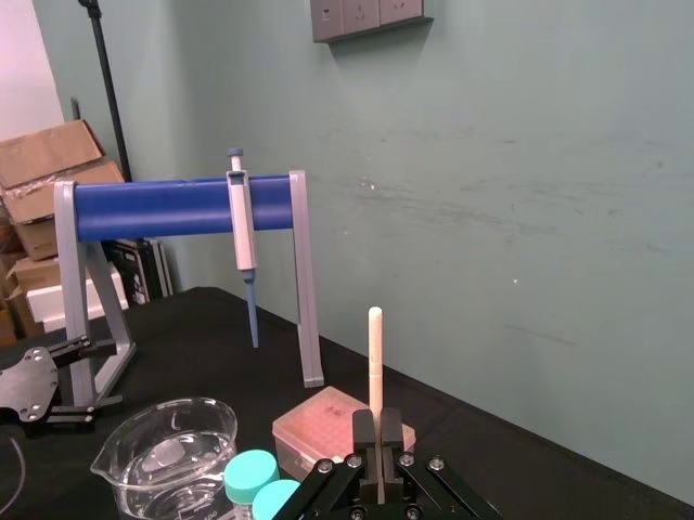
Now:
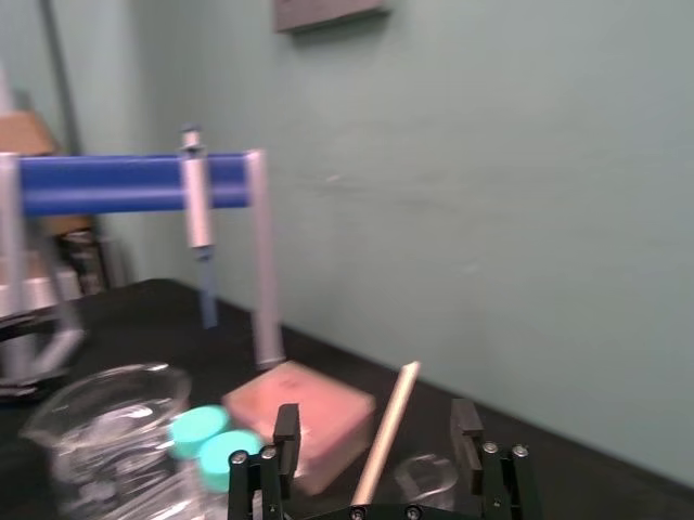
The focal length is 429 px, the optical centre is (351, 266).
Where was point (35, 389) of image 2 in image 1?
[96, 415]
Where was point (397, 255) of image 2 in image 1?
[437, 266]
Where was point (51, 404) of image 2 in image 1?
[114, 438]
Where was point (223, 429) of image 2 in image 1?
[273, 477]
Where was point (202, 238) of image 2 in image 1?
[246, 262]
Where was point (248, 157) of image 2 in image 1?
[288, 179]
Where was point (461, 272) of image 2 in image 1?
[503, 285]
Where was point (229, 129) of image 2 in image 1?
[268, 137]
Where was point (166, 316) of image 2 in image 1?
[210, 328]
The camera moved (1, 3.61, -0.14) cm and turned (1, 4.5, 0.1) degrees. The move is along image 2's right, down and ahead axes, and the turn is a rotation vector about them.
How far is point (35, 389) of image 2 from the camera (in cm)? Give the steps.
In image 1: (96, 415)
Lens distortion: small
Corrected for the turn = (96, 415) rotated by (-1, -4.5, -0.1) degrees = (46, 432)
Parallax in y = 432 - 389 = 43 px
Pixels from centre = 432 - 266 = 166 px
Depth = (focal length × move down - pixels from centre × move ahead) / parallax = (429 × 3.61 - 166 × (-0.14)) / 43 = (1548.69 - (-23.24)) / 43 = 1571.93 / 43 = 36.6 cm
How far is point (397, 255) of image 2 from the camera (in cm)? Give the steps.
In image 1: (437, 266)
Lens distortion: small
Corrected for the turn = (437, 266) rotated by (-1, -4.5, -0.1) degrees = (402, 273)
Parallax in y = 273 - 255 = 18 px
Pixels from centre = 273 - 266 = 7 px
Depth = (focal length × move down - pixels from centre × move ahead) / parallax = (429 × 3.61 - 7 × (-0.14)) / 18 = (1548.69 - (-0.98)) / 18 = 1549.67 / 18 = 86.1 cm
